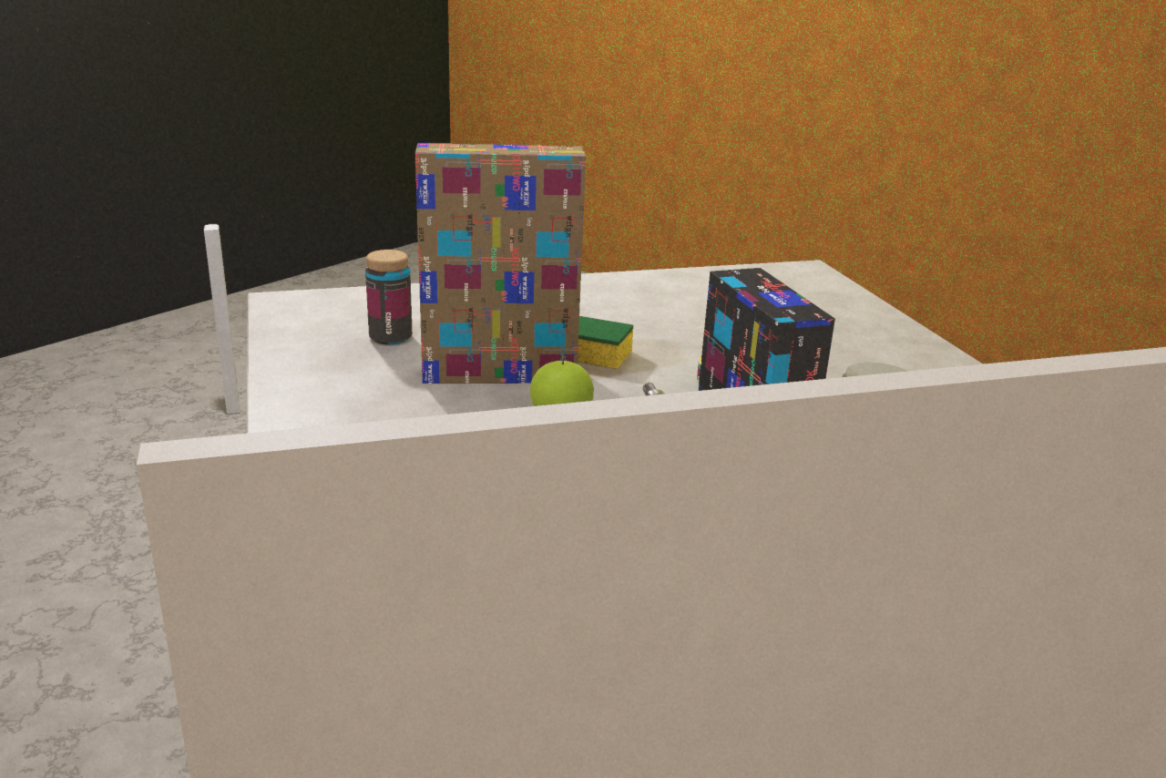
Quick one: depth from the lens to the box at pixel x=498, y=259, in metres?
1.2
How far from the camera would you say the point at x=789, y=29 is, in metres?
3.2
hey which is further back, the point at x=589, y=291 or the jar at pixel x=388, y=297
point at x=589, y=291
